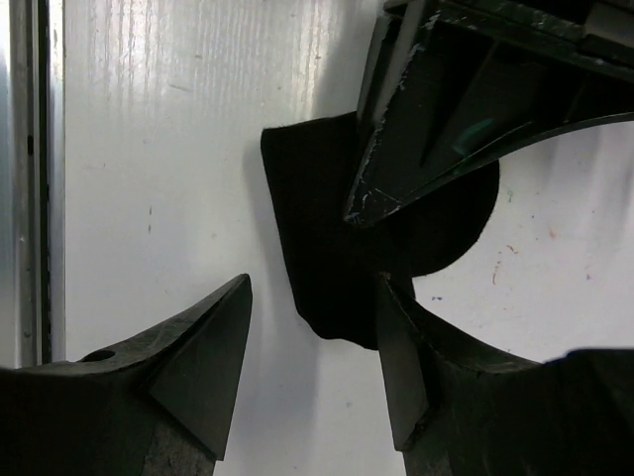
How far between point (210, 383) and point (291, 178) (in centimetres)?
9.8

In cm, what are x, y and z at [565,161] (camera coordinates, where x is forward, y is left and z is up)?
(21.6, -13.4, 4.2)

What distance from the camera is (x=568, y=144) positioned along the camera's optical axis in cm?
21.4

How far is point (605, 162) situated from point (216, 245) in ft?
0.728

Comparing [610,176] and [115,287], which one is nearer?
[115,287]

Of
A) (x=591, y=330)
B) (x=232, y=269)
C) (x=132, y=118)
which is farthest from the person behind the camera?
(x=591, y=330)

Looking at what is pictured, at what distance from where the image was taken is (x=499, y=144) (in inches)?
5.64

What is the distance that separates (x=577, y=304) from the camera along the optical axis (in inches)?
9.38

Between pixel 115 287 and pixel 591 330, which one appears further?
pixel 591 330

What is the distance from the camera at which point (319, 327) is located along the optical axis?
0.634 feet

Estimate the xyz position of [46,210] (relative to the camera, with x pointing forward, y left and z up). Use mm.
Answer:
(159, 115, 10)

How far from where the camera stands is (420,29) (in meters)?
0.113

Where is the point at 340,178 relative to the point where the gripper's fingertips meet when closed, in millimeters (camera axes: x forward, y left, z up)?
(26, -12, 44)

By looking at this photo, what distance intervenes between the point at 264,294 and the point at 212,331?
0.088 metres

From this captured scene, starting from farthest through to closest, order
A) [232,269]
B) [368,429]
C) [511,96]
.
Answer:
[368,429], [232,269], [511,96]

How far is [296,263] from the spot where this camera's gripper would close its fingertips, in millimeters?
34

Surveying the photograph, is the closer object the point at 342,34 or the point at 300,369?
the point at 342,34

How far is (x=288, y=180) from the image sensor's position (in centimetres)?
17.3

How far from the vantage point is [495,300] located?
22.3 cm

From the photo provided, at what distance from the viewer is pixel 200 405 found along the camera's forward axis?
0.300 ft

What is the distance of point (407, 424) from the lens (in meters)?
0.089

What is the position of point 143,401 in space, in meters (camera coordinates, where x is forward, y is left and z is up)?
(0.064, 0.030, -0.027)

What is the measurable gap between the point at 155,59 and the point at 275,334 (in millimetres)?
134

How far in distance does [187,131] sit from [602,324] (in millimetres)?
270

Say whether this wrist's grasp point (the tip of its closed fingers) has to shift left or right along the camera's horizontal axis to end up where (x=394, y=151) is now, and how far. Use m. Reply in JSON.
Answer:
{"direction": "right", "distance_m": 0.031}

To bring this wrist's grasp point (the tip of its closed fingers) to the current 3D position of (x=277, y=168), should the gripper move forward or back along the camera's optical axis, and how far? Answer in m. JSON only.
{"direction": "forward", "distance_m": 0.023}
